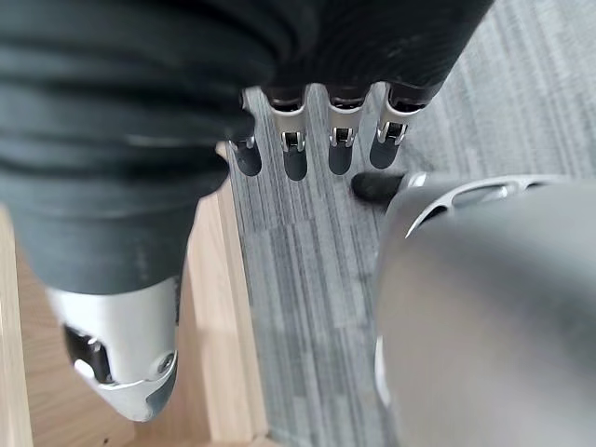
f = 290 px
Please estimate how far point x=300, y=399 lies from point x=316, y=289. Measure in centimeters.
24.5 cm

Camera-wise, point x=142, y=121 or point x=303, y=349, which is closer?
Point x=142, y=121

Range to point x=549, y=17 in centimeters?
55.2 cm

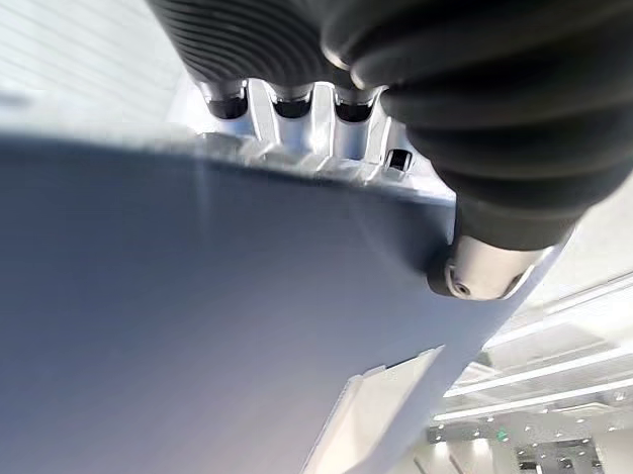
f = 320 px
Please estimate how far point x=382, y=281 lies from point x=160, y=164. Measure in centimeters.
7.6 cm

Camera-wise, point x=260, y=441 or point x=160, y=164, which is closer?
Point x=160, y=164

Range to point x=402, y=295 in centimeters?
11.7 cm

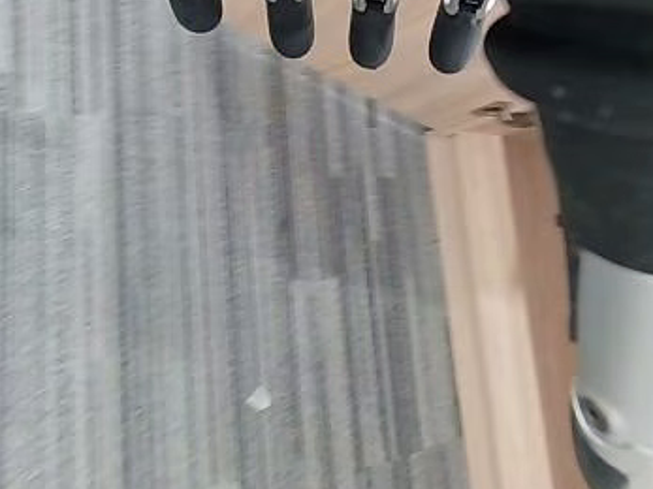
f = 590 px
Please estimate how far point x=25, y=260 lies from point x=354, y=427. Measure in centimeters.
45.7 cm

Camera-wise, point x=25, y=260 or point x=271, y=134, which is closer?
Point x=25, y=260

Range to point x=354, y=427 in centimeters?
80.3 cm

